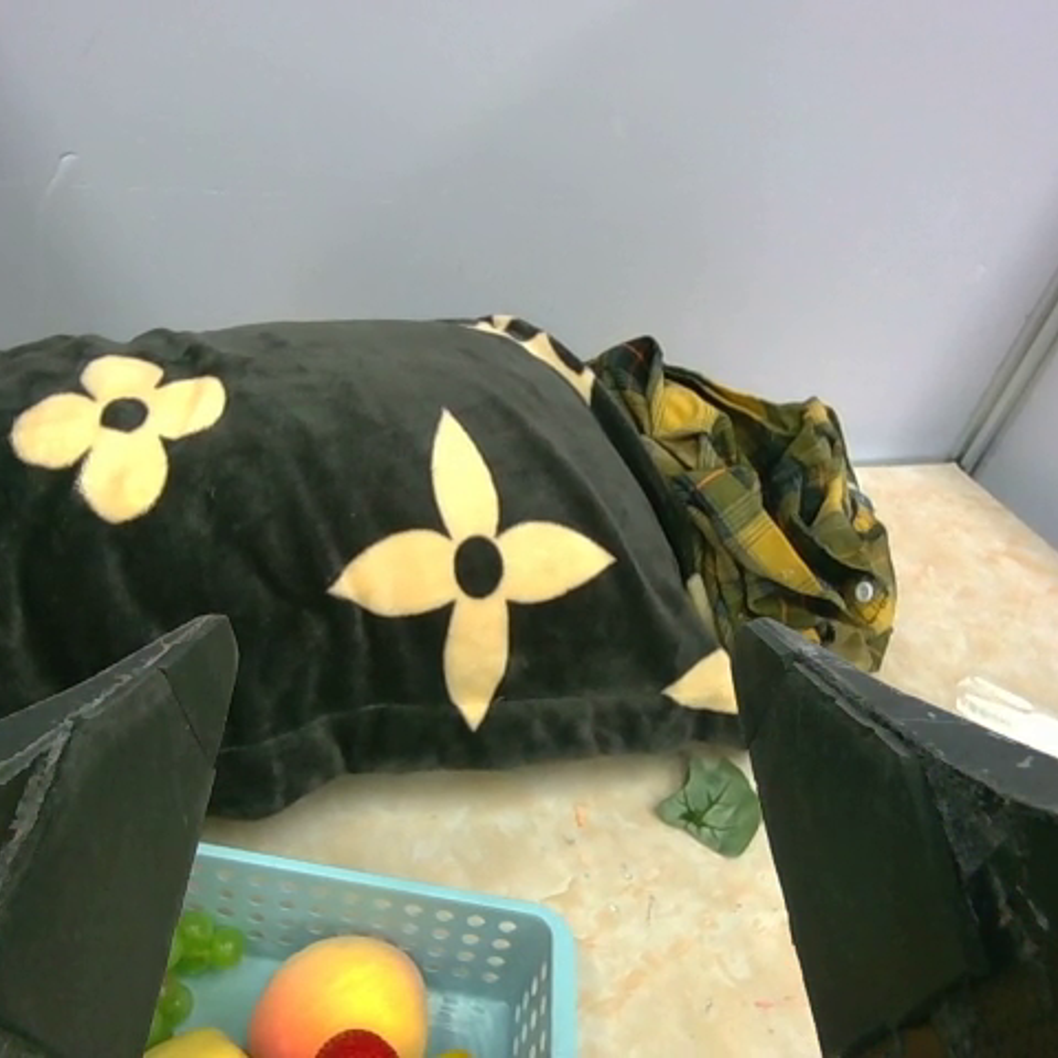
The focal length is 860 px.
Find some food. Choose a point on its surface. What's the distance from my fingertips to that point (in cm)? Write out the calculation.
Where the fingertips would meet: at (484, 641), depth ≈ 14.9 cm
Food: at (347, 981), depth ≈ 36.6 cm
Forward = object depth - fingertip depth = 36.6 - 14.9 = 21.7 cm
Right of the fingertips ≈ -5.7 cm
Down from the fingertips ≈ 17.4 cm
Straight-line distance = √(forward² + right² + down²) = √(21.7² + (-5.7)² + 17.4²) = 28.4 cm
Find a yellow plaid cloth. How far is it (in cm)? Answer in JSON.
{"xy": [792, 541], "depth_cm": 53.1}
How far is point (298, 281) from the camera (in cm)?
67.5
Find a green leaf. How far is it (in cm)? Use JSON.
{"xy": [715, 805], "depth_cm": 54.9}
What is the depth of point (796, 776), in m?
0.119
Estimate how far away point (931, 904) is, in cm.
8.4
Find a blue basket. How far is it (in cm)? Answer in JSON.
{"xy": [494, 957], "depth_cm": 41.3}
